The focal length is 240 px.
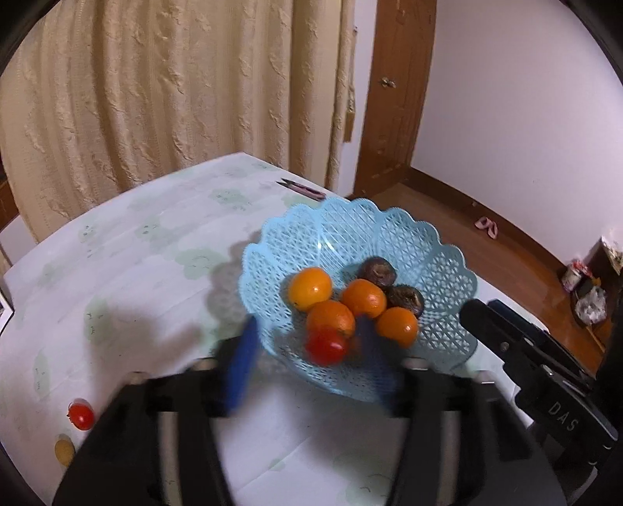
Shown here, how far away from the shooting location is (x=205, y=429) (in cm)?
4.9

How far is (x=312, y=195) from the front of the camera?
0.38 metres

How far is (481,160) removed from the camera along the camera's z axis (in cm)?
166.3

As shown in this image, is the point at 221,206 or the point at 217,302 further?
the point at 221,206

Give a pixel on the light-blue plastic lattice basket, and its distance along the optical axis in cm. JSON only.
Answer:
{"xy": [448, 269], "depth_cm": 22.1}

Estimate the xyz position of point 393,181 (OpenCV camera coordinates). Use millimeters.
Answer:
(807, -724, 2126)

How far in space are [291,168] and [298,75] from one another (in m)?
0.39

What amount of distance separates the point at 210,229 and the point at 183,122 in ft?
1.34

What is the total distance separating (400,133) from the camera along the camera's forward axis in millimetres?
1717

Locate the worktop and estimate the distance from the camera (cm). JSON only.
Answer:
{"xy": [148, 273], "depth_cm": 24.2}

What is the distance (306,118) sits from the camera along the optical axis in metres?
0.79

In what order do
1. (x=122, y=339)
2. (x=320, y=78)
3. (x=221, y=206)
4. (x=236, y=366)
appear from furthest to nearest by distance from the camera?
(x=320, y=78)
(x=221, y=206)
(x=122, y=339)
(x=236, y=366)

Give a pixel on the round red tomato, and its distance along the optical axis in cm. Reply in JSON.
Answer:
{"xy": [326, 345], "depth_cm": 15.8}

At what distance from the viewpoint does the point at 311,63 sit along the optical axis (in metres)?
0.65

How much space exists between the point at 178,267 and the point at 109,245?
0.15 meters

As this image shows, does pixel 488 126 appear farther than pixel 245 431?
Yes

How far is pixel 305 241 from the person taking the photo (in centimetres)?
25.8

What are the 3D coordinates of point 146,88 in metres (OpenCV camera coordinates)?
(-0.439, -0.454, 0.410)

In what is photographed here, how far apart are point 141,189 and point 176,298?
287mm

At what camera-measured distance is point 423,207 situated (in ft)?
6.49
